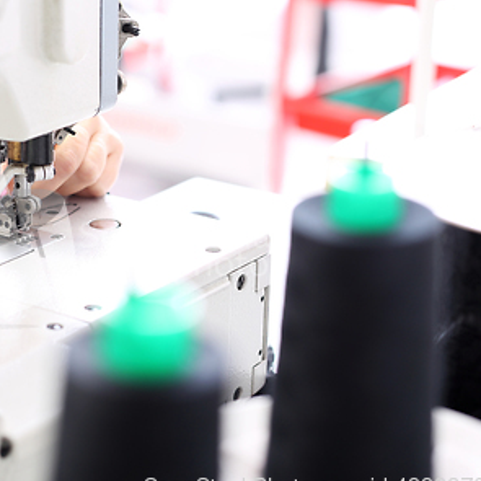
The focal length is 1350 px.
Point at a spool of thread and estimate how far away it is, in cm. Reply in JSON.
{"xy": [357, 341], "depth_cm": 68.9}
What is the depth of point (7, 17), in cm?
93.9
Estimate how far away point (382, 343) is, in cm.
69.1
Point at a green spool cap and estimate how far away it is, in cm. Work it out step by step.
Pixel: (149, 338)
Edges: (103, 369), (193, 308)
Size in pixels = √((193 − 103)² + (369 − 308)²) = 109 px
Actual size ≈ 4.8 cm
Distance = focal length × actual size / size in pixels = 1350 × 4.8 / 109 = 59.4 cm
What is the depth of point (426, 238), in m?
0.683
